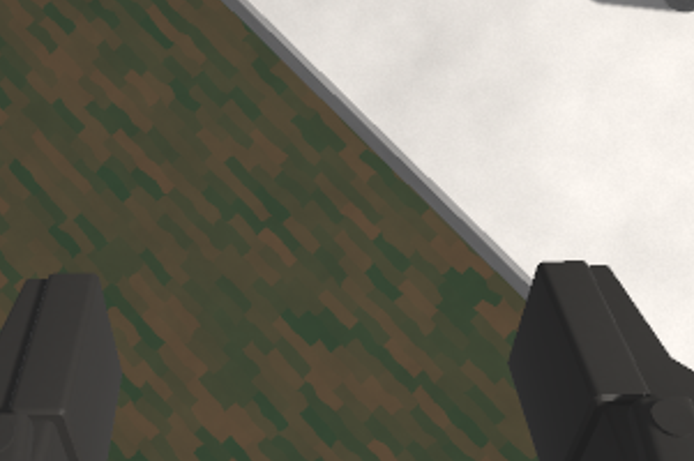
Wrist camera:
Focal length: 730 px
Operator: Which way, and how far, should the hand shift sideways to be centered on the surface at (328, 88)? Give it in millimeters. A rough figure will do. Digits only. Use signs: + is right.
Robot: 15
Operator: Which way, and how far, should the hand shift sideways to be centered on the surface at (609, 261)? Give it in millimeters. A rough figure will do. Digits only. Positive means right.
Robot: 104
